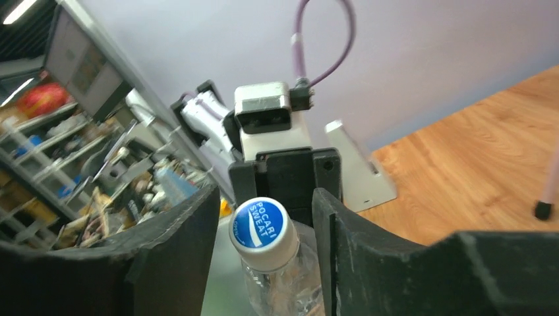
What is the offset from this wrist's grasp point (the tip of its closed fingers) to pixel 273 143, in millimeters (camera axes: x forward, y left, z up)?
(94, -3, 29)

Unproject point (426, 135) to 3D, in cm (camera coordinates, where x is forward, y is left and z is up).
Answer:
(71.6, -38.0, 5.2)

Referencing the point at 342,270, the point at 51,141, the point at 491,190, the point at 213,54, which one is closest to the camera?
the point at 342,270

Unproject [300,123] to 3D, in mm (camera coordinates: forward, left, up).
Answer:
(238, -20, 28)

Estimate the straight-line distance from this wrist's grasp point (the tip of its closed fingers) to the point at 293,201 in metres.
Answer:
0.097

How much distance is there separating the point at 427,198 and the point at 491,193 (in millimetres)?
103

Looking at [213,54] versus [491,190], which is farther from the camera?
[213,54]

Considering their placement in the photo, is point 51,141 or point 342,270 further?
point 51,141

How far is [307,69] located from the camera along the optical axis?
730 millimetres

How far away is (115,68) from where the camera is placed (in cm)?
60.6

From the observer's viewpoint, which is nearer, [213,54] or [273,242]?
[273,242]

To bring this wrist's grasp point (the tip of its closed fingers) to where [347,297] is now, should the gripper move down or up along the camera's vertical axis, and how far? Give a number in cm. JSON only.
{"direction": "down", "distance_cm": 1.9}

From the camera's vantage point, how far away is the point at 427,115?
0.756 meters

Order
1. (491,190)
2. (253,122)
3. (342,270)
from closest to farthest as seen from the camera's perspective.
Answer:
(342,270), (253,122), (491,190)

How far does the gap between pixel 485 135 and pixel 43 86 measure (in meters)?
4.670

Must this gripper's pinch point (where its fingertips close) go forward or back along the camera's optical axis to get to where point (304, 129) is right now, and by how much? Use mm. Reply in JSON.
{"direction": "forward", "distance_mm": 94}

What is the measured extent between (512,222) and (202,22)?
0.745 metres

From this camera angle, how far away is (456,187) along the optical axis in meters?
0.534

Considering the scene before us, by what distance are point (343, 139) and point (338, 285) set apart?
0.501 metres

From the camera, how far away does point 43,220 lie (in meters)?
3.962

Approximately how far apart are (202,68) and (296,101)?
23.66 inches

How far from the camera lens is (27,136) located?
3622mm

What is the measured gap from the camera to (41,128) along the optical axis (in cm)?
369.2

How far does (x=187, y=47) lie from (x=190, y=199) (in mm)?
701

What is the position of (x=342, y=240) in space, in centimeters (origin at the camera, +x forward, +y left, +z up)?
(8.2, -1.9, -2.4)

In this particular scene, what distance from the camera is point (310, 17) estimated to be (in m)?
0.677

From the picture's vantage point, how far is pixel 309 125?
79.6 centimetres
